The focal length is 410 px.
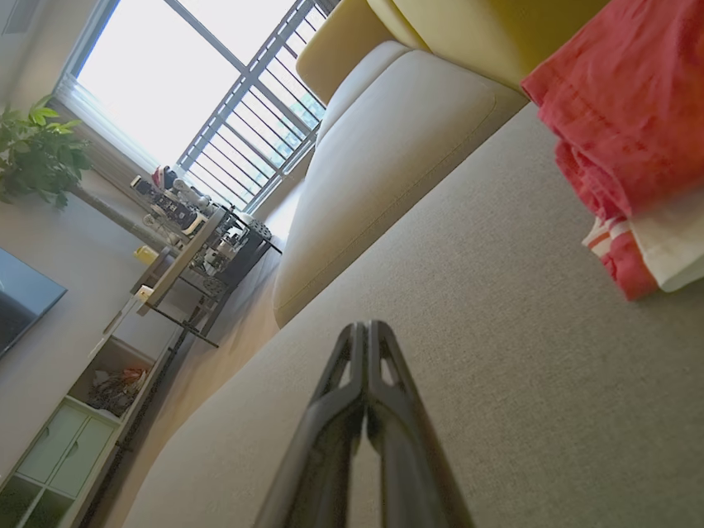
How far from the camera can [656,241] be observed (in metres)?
0.16

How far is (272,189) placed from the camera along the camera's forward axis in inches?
166.34

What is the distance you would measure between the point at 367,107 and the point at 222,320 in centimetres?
191.0

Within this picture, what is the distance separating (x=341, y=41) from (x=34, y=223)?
262.4cm

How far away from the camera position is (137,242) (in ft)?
12.09

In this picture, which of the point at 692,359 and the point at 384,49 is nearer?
the point at 692,359

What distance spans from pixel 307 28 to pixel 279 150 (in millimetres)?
1092

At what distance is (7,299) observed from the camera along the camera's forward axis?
2.56 meters

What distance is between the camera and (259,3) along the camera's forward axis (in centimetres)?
360.1

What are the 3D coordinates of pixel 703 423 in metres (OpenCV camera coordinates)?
(0.118, 0.053, 0.127)

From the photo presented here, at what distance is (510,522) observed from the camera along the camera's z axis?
0.498 feet

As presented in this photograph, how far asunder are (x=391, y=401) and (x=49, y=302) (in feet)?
11.00

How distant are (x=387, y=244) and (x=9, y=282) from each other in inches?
125.17

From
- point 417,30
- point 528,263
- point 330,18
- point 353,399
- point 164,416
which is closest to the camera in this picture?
point 353,399

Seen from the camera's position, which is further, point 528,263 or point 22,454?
point 22,454

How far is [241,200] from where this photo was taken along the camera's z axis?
4.41 m

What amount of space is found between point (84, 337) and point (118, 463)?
92.0cm

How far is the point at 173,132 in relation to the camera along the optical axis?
4155 mm

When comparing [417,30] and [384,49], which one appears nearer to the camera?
[417,30]

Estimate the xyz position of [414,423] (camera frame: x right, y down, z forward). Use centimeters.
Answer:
(1.1, 2.8, 6.9)

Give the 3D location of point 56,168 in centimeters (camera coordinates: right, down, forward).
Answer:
(-236.8, -76.0, 333.4)

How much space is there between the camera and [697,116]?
0.15 meters

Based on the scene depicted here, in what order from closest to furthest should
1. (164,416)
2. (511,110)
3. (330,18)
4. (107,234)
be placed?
1. (511,110)
2. (164,416)
3. (330,18)
4. (107,234)
